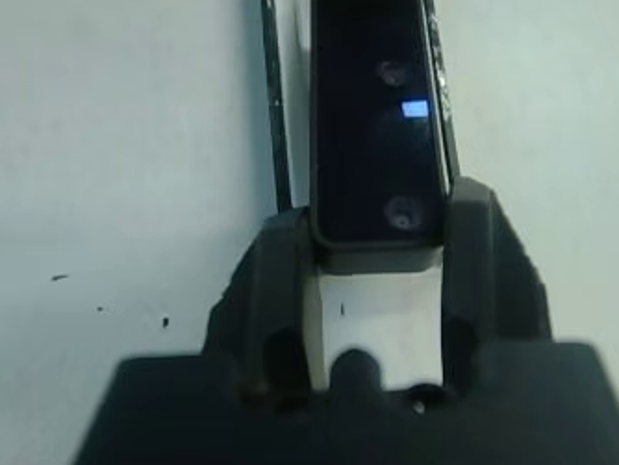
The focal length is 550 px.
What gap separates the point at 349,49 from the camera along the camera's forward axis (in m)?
0.132

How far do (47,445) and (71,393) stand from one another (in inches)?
0.52

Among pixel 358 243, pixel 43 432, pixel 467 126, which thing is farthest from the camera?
pixel 467 126

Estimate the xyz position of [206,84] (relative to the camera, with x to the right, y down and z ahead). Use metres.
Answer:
(-0.031, -0.045, 0.172)

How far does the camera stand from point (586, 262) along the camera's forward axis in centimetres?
16.0

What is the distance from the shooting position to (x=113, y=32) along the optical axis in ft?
0.575

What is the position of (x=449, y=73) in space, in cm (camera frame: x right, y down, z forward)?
(4.6, -5.2, 17.5)

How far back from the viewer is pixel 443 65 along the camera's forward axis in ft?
0.574

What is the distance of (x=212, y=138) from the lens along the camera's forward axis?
168 millimetres

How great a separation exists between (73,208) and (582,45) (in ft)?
0.555

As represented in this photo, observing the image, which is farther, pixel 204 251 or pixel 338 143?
pixel 204 251

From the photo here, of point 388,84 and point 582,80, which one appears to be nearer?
point 388,84

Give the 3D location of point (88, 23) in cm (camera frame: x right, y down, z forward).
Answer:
(-6.7, -6.4, 17.6)

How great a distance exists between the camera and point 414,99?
4.93 inches

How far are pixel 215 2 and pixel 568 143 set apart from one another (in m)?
0.122

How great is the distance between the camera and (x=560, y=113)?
17.2cm

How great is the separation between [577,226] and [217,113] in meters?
0.116

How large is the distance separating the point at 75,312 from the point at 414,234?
9.6 centimetres

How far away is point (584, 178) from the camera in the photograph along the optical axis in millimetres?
167

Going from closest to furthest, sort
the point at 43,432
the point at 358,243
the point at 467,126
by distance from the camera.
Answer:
the point at 358,243
the point at 43,432
the point at 467,126

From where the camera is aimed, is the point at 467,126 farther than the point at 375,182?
Yes

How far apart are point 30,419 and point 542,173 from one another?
0.159m

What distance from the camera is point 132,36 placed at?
0.575 ft
